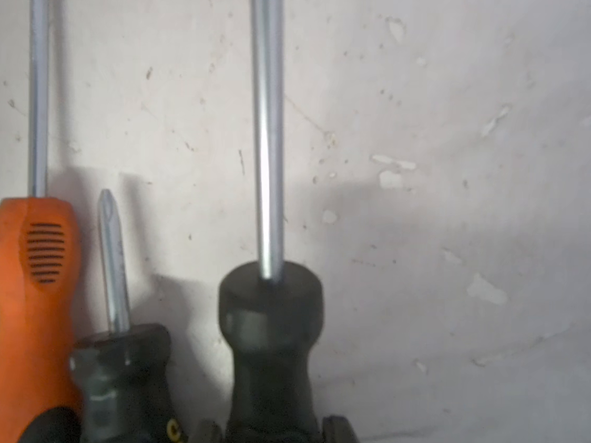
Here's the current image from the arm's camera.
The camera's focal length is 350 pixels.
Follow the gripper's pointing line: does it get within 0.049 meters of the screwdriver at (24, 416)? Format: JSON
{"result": false}

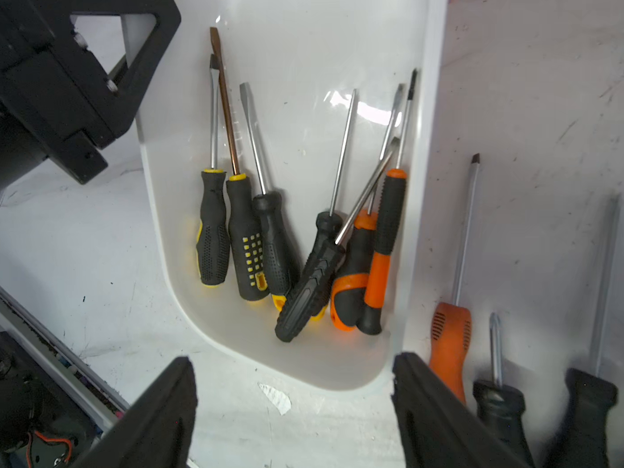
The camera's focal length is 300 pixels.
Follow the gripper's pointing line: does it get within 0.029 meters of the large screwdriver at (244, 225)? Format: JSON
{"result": false}

